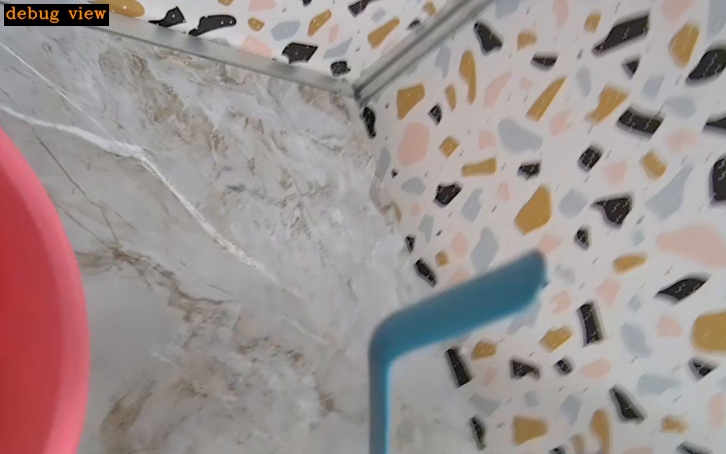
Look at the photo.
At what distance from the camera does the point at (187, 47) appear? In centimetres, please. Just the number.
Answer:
54.3
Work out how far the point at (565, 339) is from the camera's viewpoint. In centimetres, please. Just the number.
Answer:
72.6
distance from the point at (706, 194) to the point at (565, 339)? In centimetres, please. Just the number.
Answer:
21.8
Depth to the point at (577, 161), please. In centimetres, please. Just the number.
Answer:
72.1
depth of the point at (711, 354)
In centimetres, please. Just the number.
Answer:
64.8
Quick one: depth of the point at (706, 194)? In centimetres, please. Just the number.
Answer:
65.6
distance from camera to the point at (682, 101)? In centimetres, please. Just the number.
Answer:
66.8
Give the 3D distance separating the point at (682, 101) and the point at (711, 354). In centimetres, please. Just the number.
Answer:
27.2
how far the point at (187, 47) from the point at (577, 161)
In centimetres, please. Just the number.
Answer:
49.5
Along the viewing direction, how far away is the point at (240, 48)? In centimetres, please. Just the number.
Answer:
62.8
